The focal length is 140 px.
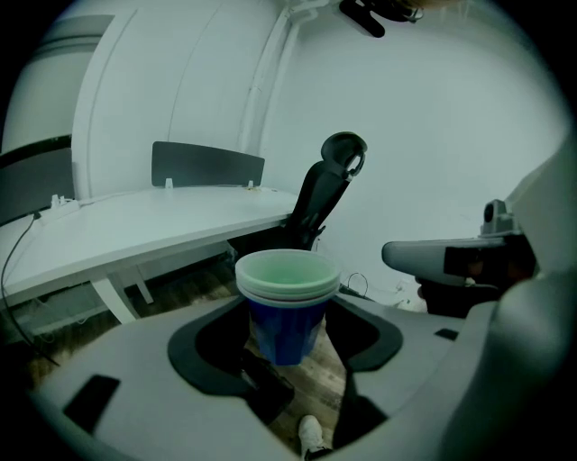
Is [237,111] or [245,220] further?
[237,111]

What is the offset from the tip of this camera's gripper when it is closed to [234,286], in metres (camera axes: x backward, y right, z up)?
(-0.947, -0.455, -0.437)

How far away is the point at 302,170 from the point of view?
115.2 cm

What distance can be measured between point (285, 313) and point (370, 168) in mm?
1124

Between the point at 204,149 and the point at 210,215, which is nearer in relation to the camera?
the point at 210,215

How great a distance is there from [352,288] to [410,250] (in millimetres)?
1305

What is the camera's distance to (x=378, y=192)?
883 mm

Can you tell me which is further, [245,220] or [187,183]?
[187,183]

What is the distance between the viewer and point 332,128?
0.93 meters

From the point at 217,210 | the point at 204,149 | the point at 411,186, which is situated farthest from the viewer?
the point at 411,186

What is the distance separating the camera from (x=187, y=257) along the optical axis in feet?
3.18

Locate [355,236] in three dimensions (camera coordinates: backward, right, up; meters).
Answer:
(-1.051, 0.559, -0.061)

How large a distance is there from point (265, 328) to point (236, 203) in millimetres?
576

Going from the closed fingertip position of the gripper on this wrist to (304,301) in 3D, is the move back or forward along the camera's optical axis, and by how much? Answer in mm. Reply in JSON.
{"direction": "back", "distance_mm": 32}

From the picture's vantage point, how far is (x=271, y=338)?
0.09m

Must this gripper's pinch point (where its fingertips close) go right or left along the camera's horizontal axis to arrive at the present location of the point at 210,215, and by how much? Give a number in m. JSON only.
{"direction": "left", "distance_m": 0.262}

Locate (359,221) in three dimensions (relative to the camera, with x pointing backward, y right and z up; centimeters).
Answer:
(-100.9, 56.9, 6.3)

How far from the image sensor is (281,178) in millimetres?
1280

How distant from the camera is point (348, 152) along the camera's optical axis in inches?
21.73

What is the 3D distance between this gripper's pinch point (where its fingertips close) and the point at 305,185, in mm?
421

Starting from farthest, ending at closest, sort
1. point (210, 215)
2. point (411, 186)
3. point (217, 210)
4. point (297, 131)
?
point (297, 131)
point (411, 186)
point (217, 210)
point (210, 215)

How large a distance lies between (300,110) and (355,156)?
886 mm

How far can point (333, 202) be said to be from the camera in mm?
838

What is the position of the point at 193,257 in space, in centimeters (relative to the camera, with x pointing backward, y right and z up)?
(-101.8, -80.8, -25.0)

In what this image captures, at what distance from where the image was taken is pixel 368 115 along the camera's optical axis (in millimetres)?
760

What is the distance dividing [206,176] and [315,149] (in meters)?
0.87

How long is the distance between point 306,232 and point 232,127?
0.96 meters
